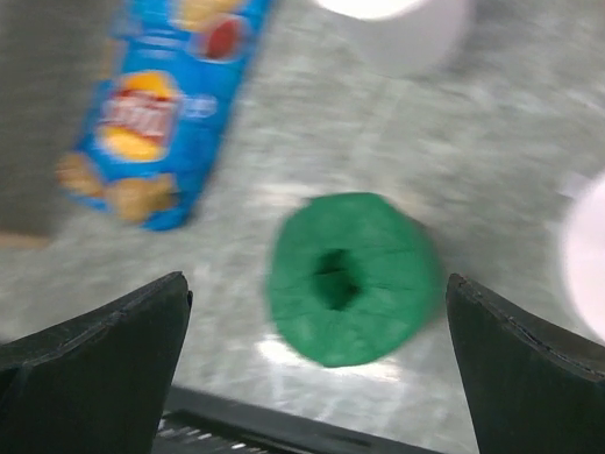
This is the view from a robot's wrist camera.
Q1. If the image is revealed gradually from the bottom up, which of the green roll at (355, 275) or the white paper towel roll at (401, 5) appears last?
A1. The white paper towel roll.

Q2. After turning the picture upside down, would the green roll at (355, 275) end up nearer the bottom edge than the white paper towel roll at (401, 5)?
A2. No.

